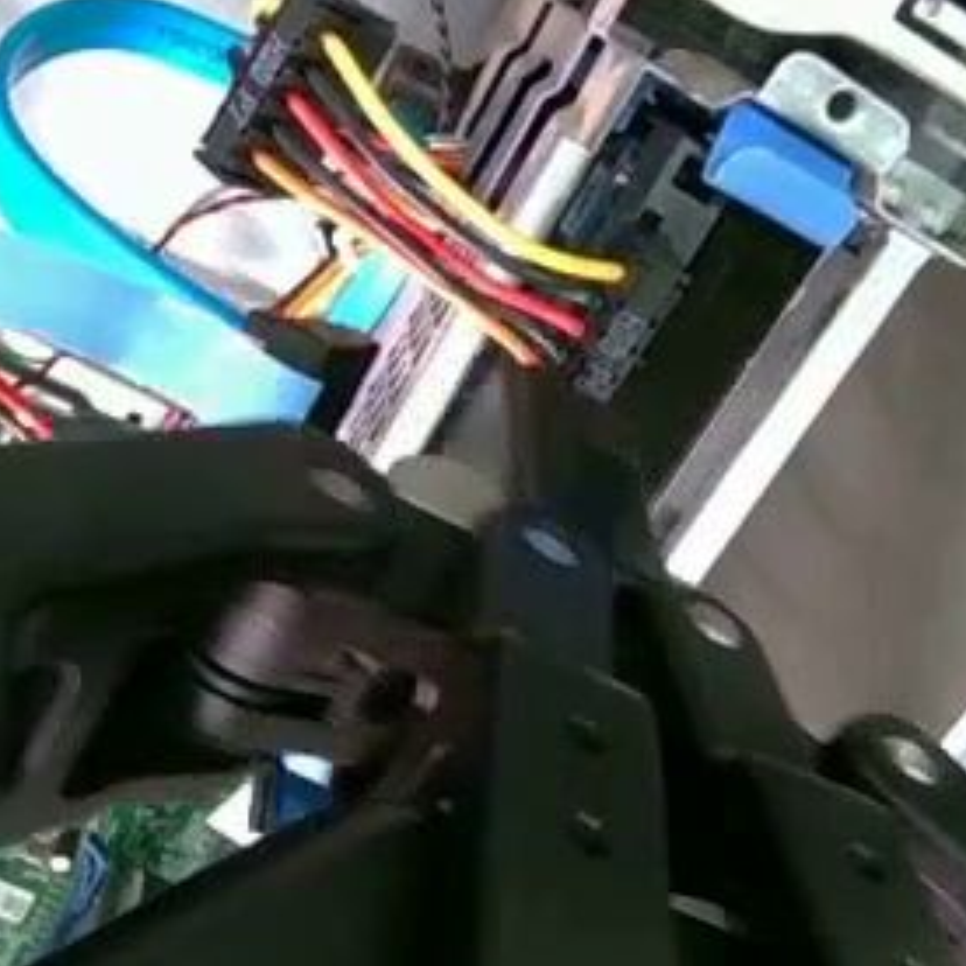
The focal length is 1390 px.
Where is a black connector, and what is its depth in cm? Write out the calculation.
Pixel: (285, 61)
Edges: (229, 181), (355, 0)
Size in pixels = sqrt((355 - 229)^2 + (181 - 0)^2) = 221 px
Physical size ≈ 2.4 cm
Depth = focal length * physical size / size in pixels = 1390 * 2.4 / 221 = 15.1 cm
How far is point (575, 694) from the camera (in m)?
0.097
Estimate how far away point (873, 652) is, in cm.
24.1
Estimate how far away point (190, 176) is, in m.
0.304
